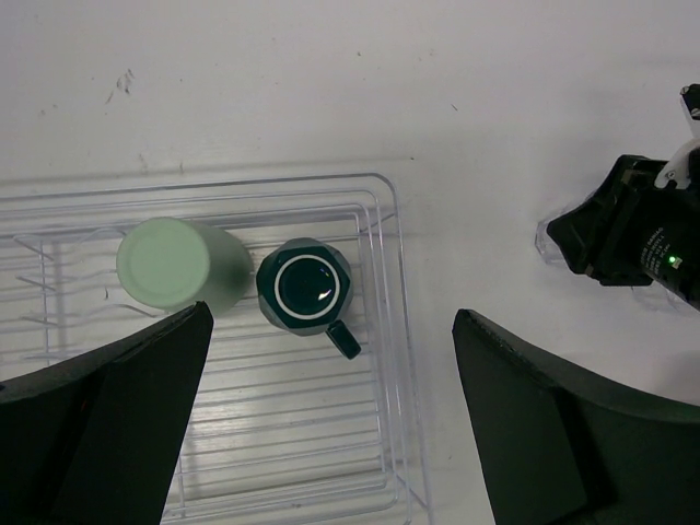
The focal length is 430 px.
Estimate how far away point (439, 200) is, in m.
0.47
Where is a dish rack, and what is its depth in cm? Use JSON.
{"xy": [304, 434], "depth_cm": 43.2}
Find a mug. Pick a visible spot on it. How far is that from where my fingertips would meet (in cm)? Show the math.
Where the fingertips would meet: at (331, 316), depth ≈ 14.9 cm
Mug: at (304, 278), depth ≈ 30.8 cm
Ahead = object depth − fingertip depth = 30.8 − 14.9 = 15.9 cm
Right of the fingertips ≈ -2.5 cm
Down from the fingertips ≈ -0.8 cm
Straight-line distance = √(ahead² + right² + down²) = √(15.9² + (-2.5)² + (-0.8)²) = 16.1 cm
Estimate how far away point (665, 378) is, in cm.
48.4
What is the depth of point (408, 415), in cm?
44.7
